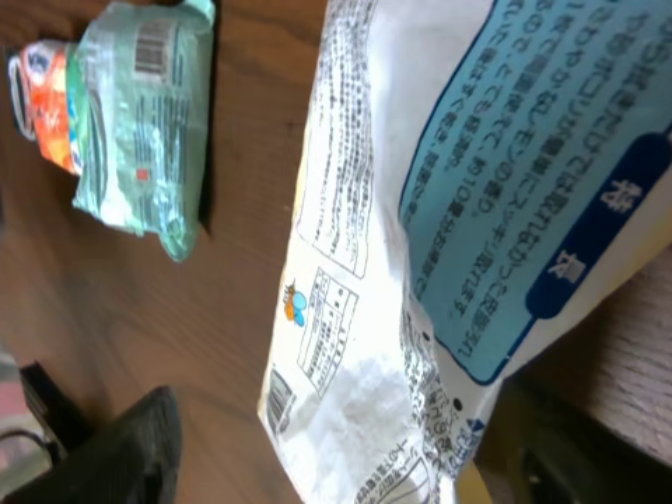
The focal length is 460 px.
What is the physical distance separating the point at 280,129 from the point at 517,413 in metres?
0.143

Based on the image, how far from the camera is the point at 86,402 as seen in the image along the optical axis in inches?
18.66

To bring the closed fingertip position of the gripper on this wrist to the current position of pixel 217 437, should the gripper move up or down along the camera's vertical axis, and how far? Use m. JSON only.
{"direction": "down", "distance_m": 0.087}

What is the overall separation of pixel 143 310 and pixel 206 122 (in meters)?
0.167

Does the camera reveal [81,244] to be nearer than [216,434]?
No

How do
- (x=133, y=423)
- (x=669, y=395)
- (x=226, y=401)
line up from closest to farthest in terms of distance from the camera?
(x=133, y=423), (x=669, y=395), (x=226, y=401)

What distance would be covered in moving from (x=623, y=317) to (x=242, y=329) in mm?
177

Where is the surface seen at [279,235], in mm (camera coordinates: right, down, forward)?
(-26, -7, 206)

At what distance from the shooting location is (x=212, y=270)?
0.249 metres

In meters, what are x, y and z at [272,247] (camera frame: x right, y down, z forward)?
(-0.030, -0.002, 0.211)

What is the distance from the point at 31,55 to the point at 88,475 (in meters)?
0.293

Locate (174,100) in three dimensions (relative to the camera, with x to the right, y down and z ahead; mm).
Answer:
(-72, -68, 200)

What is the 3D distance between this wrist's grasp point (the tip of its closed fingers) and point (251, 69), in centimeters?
15.2

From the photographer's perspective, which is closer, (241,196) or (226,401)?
(241,196)

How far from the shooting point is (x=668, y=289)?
0.115 metres

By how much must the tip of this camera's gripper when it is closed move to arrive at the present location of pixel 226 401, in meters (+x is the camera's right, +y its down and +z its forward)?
(-0.064, 0.057, 0.181)

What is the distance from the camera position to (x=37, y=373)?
1.861 ft

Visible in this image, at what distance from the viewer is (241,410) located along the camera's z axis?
266 mm

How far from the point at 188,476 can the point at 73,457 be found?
12.45 inches

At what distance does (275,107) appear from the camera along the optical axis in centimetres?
18.8

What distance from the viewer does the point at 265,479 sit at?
0.268 m

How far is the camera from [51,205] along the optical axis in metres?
0.392

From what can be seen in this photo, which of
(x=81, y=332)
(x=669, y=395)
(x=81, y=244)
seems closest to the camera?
(x=669, y=395)

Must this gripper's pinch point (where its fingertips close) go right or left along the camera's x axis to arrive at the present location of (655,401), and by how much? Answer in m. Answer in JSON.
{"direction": "right", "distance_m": 0.089}

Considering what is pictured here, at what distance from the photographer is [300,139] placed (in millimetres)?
182

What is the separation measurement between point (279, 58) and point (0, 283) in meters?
0.624

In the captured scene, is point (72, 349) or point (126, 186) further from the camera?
point (72, 349)
